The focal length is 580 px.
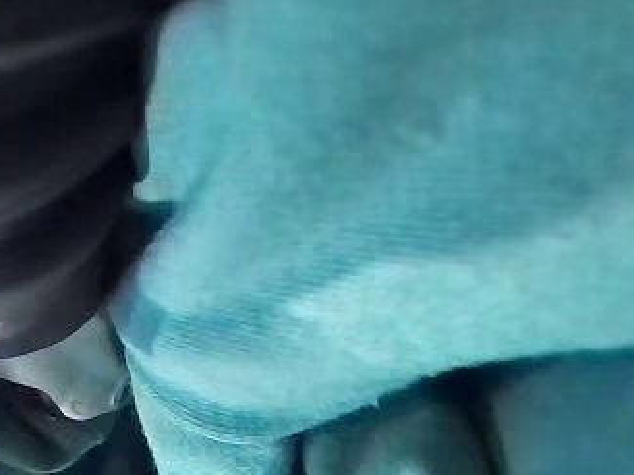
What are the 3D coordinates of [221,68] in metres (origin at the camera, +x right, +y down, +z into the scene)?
(-0.009, -0.016, 0.056)

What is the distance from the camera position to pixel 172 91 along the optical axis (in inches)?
2.29

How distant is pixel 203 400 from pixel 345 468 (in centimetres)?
2.0

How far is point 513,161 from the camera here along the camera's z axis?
5.8 cm

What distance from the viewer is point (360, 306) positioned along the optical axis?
0.06 metres

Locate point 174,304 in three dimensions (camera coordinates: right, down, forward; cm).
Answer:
(-1.6, 0.7, 6.4)

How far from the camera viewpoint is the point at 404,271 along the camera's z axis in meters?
0.06

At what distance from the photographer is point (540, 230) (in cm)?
5.9

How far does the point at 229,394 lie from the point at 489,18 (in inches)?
1.78

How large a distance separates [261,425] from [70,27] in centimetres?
4.7

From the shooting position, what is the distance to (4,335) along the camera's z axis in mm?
66

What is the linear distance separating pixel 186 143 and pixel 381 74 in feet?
0.07

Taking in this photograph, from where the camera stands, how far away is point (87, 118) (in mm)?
58

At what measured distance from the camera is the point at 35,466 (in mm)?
84

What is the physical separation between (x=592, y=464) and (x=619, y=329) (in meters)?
0.02

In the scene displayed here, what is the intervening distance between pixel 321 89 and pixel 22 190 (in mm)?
32

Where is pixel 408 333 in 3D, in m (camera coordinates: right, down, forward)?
(0.010, 0.010, 0.063)

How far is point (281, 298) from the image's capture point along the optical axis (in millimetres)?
62
